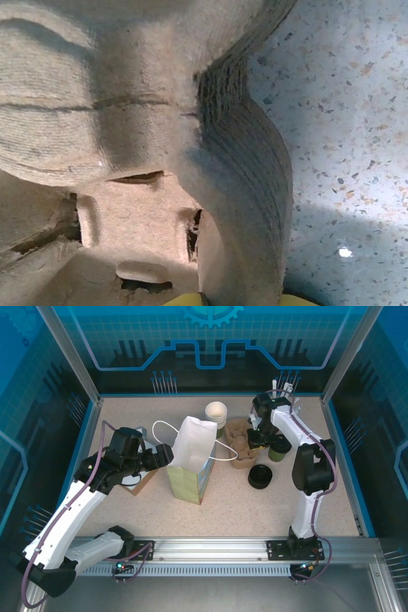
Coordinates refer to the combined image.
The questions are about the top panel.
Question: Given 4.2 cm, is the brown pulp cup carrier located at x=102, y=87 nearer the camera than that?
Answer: no

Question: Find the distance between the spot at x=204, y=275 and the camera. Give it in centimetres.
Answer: 9.9 cm

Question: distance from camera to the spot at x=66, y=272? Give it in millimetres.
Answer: 142 mm

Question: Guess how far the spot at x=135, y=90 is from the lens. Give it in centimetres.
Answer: 7.4 cm

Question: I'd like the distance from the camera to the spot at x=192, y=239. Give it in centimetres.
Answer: 12.7 cm

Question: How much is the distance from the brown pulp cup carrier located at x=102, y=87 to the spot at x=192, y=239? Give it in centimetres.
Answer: 7.1 cm

